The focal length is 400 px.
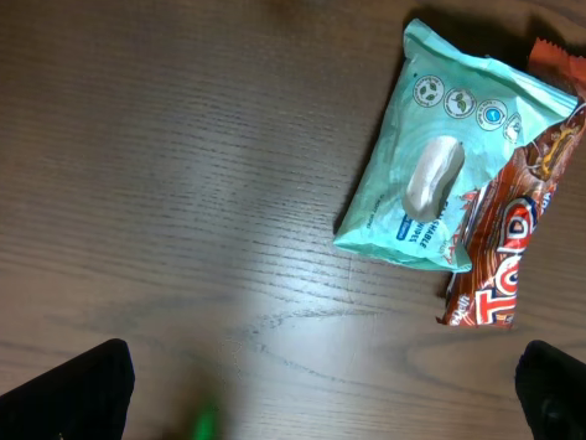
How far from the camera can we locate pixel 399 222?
20.4cm

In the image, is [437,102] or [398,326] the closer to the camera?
[437,102]

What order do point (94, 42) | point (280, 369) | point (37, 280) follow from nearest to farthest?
1. point (94, 42)
2. point (37, 280)
3. point (280, 369)

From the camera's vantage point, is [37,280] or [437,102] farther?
[37,280]

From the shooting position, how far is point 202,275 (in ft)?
0.879

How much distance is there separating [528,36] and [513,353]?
22.5 cm

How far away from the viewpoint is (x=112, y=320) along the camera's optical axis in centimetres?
29.0

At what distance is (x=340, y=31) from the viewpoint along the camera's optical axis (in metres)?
0.195

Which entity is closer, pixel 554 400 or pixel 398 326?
pixel 554 400

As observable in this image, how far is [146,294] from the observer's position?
0.277 metres

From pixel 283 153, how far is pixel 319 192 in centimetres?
3.1

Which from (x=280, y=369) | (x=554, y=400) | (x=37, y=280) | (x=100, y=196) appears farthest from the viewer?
(x=280, y=369)

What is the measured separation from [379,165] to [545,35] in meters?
0.105

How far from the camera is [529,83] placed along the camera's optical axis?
0.558 ft

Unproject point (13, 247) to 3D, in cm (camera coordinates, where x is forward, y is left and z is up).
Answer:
(26.3, 17.4, -1.7)

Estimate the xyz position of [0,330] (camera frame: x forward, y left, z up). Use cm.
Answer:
(29.8, 20.5, -7.8)

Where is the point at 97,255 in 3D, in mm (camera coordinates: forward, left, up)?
(264, 123, -23)

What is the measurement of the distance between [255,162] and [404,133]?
8.5 cm

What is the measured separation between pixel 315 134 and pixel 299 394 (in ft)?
0.694

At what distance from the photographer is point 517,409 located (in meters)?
0.323

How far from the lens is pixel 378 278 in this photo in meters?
0.264

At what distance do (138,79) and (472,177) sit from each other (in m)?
0.173

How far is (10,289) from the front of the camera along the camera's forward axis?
279 mm
